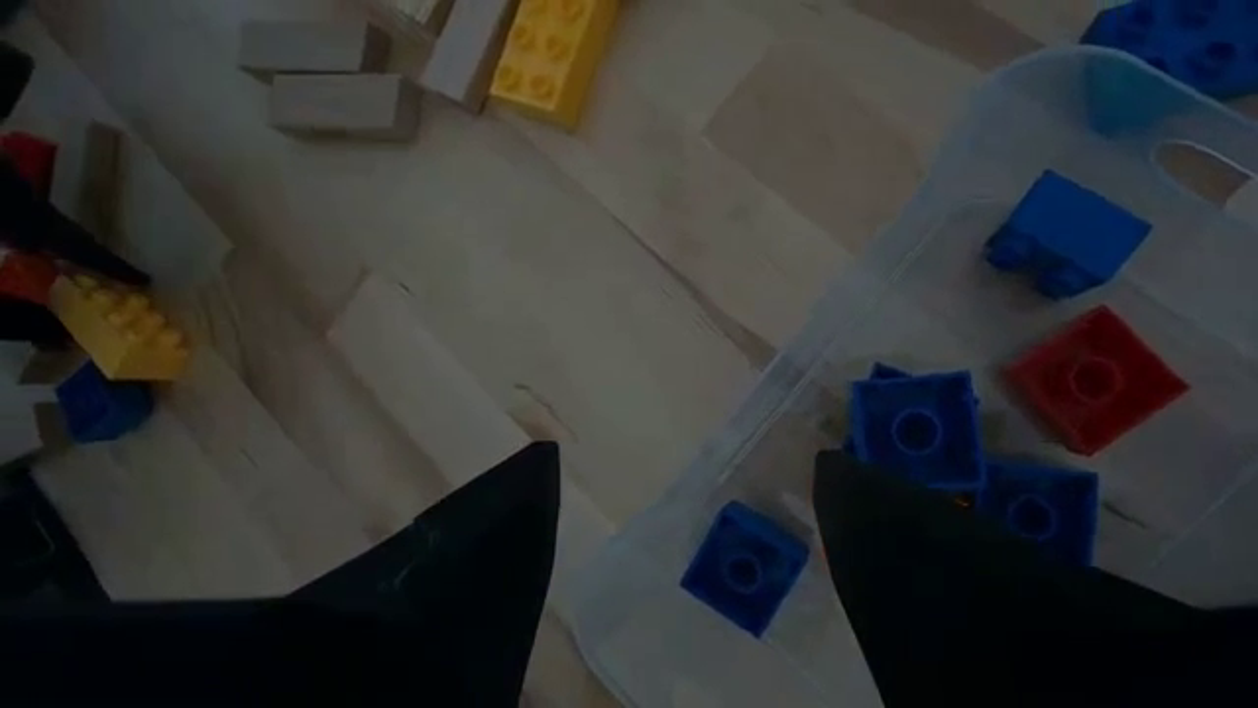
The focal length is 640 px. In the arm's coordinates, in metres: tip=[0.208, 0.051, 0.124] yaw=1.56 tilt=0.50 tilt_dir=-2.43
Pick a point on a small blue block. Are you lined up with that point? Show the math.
Small blue block: pixel (749, 561)
Where the gripper would land: (788, 411)
Offset right in the picture ≈ -0.009 m
Offset up in the picture ≈ -0.049 m
Picture right, in the arm's axes = (cos(yaw), sin(yaw)) = (cos(1.56), sin(1.56)) = (0.011, 1.000)
Picture up, in the arm's axes = (-sin(yaw), cos(yaw)) = (-1.000, 0.011)
Move = offset right × picture right + offset up × picture up = -0.009 × (0.011, 1.000) + (-0.049) × (-1.000, 0.011) = (0.049, -0.010) m
New position = tip + move = (0.208, 0.051) + (0.049, -0.010) = (0.257, 0.041) m
Distance to move = √(0.049² + (-0.010)²) = 0.050 m
Lined up (within 0.02 m)? 0.050 ≥ 0.02, so no
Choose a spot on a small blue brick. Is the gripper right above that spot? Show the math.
Small blue brick: pixel (107, 406)
Where the gripper would land: (788, 411)
Offset right in the picture ≈ -0.331 m
Offset up in the picture ≈ -0.004 m
Picture right, in the arm's axes = (cos(yaw), sin(yaw)) = (cos(1.56), sin(1.56)) = (0.011, 1.000)
Picture up, in the arm's axes = (-sin(yaw), cos(yaw)) = (-1.000, 0.011)
Move = offset right × picture right + offset up × picture up = -0.331 × (0.011, 1.000) + (-0.004) × (-1.000, 0.011) = (0.000, -0.331) m
New position = tip + move = (0.208, 0.051) + (0.000, -0.331) = (0.208, -0.280) m
Distance to move = √(0.000² + (-0.331)²) = 0.331 m
Lined up (within 0.02 m)? 0.331 ≥ 0.02, so no
